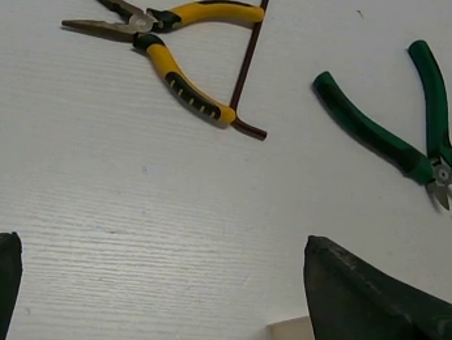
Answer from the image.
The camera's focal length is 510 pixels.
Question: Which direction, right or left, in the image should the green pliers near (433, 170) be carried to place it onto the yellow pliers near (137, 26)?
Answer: left

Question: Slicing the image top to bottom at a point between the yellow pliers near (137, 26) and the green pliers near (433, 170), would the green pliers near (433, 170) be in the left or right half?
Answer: right

